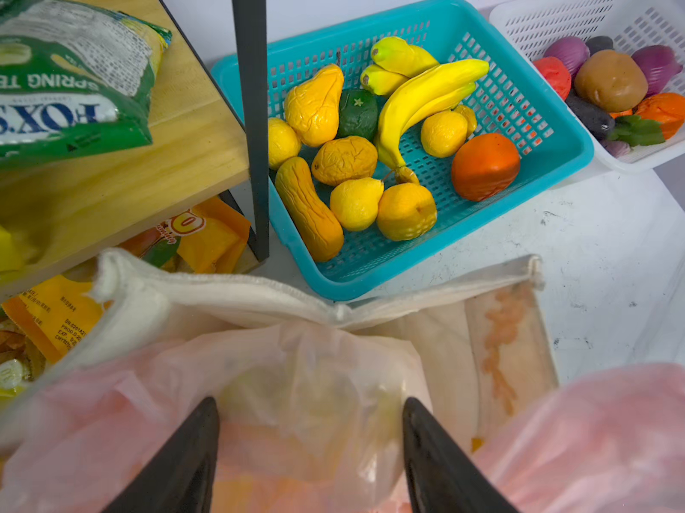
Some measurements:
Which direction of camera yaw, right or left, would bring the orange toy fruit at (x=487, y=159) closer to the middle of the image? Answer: right
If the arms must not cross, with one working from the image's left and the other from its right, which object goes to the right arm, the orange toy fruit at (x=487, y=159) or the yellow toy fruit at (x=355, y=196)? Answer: the orange toy fruit
